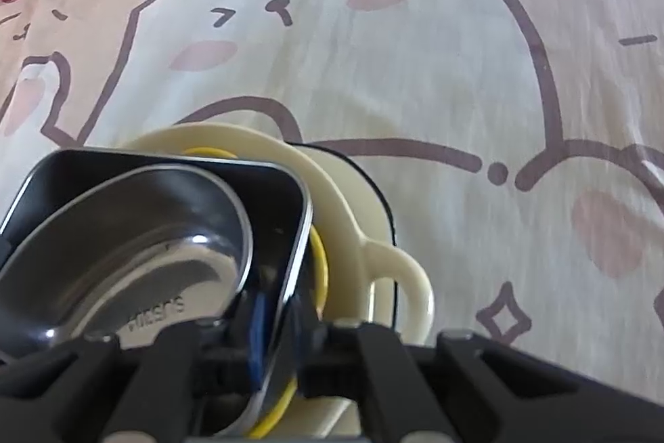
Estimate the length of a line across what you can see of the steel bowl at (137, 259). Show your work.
Real size ≈ 5.5 cm
Edges: (95, 186), (126, 326)
Size in the image = √((126 − 95)² + (326 − 186)²) = 143 px
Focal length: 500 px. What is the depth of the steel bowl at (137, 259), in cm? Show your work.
Distance = focal length × real size / size in the image = 500 × 5.5 / 143 = 19.2 cm
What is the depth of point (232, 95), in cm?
34.3
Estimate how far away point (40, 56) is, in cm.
43.6
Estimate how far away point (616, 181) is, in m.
0.24
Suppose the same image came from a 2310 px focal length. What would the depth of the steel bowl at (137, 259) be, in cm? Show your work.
Distance = focal length × real size / size in the image = 2310 × 5.5 / 143 = 88.8 cm
